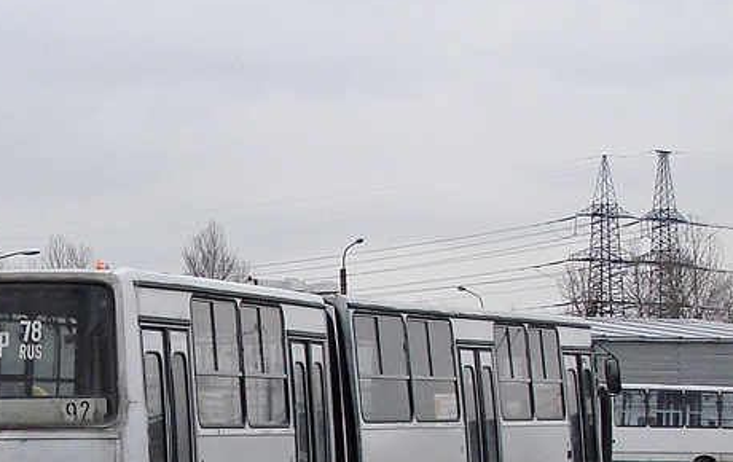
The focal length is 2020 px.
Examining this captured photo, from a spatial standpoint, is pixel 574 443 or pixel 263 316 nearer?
pixel 263 316

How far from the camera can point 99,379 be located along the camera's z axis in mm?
14102

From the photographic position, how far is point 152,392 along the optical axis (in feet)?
47.5

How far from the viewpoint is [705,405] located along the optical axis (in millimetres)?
58014

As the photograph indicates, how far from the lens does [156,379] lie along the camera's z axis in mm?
14605

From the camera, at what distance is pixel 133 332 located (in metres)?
14.3

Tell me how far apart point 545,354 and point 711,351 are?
46792 mm

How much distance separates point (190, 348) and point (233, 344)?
2.96 ft

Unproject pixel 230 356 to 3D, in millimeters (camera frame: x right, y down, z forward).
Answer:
(-1087, 999, 16056)

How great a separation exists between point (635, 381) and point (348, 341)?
4763 centimetres

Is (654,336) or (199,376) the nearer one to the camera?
(199,376)

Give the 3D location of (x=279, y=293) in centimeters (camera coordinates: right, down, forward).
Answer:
(-74, 54, 1726)

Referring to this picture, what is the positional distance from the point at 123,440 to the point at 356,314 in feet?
16.6

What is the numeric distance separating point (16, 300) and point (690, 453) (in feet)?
149

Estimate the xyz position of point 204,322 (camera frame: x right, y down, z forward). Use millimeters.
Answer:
(-1262, 715, 15692)

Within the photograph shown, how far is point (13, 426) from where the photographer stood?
555 inches

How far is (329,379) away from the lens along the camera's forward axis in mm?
18046

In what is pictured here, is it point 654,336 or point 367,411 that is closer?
point 367,411

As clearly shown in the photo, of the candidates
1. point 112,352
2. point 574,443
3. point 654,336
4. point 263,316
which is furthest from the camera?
point 654,336

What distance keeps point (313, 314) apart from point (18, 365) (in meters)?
4.22

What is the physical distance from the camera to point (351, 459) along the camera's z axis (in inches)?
716

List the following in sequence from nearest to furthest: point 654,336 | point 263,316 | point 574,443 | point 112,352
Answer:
point 112,352 < point 263,316 < point 574,443 < point 654,336

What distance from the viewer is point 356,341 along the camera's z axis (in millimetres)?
18567
